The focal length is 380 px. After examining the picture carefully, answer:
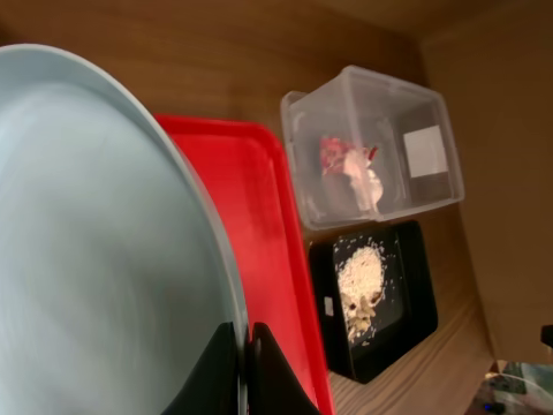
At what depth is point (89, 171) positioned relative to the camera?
12.2 centimetres

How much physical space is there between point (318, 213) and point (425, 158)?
0.284 meters

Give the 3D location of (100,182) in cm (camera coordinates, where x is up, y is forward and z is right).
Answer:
(0.8, 12.2, -5.9)

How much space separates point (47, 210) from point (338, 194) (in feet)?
1.264

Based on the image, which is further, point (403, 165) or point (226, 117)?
point (403, 165)

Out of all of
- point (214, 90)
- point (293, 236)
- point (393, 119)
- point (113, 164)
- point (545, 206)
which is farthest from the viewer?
point (545, 206)

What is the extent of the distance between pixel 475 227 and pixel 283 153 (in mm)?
647

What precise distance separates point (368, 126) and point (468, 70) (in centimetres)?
39.2

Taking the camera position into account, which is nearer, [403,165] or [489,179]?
[403,165]

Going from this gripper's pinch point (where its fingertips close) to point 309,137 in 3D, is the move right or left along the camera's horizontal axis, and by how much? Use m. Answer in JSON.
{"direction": "right", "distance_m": 0.050}

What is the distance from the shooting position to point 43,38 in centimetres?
28.9

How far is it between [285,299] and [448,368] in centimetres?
48.3

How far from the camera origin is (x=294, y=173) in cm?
47.9

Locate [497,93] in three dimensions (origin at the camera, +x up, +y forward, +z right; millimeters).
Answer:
(244, 839, 472)

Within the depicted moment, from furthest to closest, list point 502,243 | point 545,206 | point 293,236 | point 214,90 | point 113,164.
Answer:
1. point 502,243
2. point 545,206
3. point 293,236
4. point 214,90
5. point 113,164

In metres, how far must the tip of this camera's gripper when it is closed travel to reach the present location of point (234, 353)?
0.018

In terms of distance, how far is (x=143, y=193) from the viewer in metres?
0.117

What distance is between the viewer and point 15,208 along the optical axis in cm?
13.0

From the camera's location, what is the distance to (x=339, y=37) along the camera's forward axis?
64.6 cm

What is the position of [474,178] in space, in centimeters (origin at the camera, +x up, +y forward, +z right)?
(6.7, 89.3, 45.1)

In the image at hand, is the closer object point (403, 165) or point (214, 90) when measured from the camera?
point (214, 90)

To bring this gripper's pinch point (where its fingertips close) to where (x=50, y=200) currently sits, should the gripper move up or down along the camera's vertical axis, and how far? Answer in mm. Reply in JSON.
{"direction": "up", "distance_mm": 37}

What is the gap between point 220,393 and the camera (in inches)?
2.37

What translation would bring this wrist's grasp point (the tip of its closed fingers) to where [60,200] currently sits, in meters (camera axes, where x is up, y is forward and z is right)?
(0.037, 0.031, -0.067)

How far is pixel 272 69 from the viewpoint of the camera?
49.7 centimetres

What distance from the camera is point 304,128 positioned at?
48.5 cm

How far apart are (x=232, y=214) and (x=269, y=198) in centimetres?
6.4
